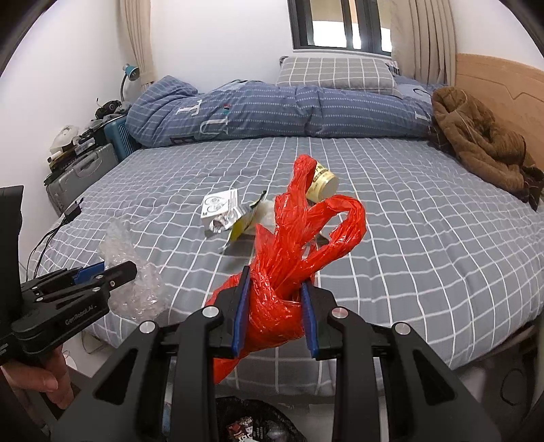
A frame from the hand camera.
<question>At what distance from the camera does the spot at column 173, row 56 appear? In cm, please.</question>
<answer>95.2</answer>
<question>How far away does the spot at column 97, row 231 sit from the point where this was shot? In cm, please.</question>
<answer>39.0</answer>
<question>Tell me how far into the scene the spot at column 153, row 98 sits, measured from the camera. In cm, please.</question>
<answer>87.0</answer>
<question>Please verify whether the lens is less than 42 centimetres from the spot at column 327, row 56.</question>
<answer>No</answer>
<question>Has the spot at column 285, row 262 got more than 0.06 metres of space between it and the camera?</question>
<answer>Yes</answer>
